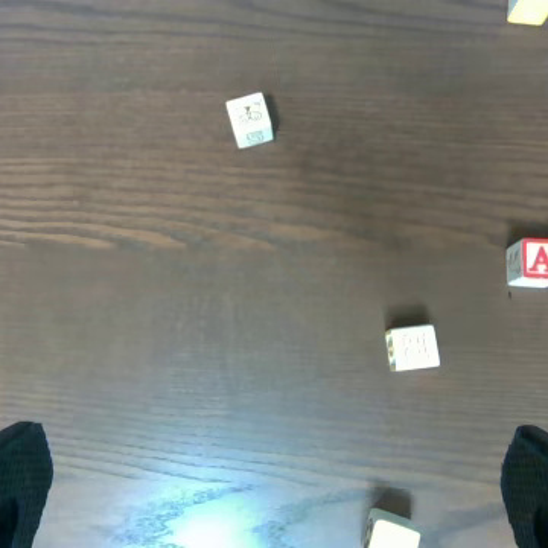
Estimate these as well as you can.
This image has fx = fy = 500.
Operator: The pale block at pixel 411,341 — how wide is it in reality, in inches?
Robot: My estimate is 1.3 in.
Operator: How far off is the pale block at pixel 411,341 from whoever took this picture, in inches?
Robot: 13.8 in or so.
